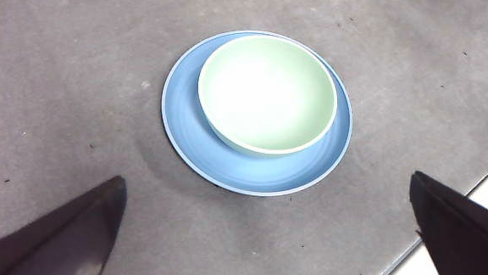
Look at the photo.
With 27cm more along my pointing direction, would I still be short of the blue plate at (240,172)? no
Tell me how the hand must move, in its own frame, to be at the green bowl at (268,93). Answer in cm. left 0.3, down 8.2, forward 29.9
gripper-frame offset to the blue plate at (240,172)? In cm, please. left 3.0, down 13.3, forward 21.8
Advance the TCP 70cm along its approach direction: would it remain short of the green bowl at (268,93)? no
